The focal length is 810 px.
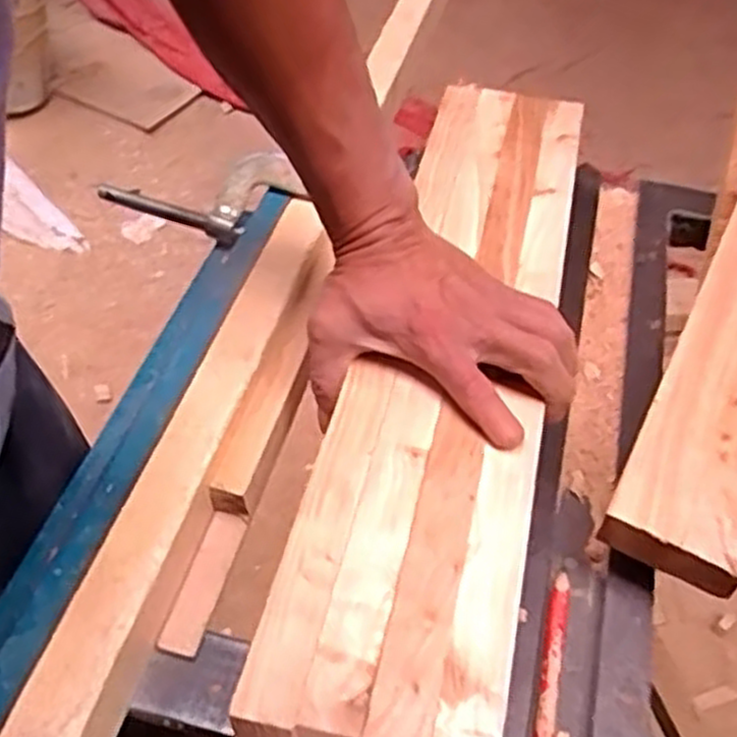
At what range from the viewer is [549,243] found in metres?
0.56

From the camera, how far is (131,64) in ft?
7.37

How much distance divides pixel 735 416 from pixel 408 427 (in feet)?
0.67

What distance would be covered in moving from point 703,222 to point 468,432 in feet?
1.29

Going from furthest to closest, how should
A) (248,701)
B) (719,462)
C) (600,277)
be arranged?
(600,277) > (719,462) > (248,701)

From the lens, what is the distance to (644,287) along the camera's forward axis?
647 millimetres

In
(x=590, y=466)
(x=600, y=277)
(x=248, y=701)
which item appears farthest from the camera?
(x=600, y=277)

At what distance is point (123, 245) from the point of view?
1.95m

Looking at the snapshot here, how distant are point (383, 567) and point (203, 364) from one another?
0.610 feet

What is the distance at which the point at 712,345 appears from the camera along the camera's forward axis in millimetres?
528

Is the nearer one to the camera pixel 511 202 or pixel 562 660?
pixel 562 660

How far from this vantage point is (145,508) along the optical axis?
441 mm

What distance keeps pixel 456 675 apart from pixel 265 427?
200 millimetres

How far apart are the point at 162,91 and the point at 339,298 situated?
2.02 metres

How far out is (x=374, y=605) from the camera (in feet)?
1.24

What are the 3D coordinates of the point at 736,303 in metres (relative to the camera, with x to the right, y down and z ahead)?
(0.254, -0.045, 0.550)

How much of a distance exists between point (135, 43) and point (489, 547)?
220.2 cm

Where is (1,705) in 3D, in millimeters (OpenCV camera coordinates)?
(-164, 151, 371)

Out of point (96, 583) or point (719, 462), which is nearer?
point (96, 583)

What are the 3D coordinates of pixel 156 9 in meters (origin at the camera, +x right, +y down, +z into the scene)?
(-0.583, -0.988, 2.254)

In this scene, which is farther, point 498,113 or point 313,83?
point 498,113

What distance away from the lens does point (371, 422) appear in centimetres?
45.0

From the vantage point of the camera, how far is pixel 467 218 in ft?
1.84
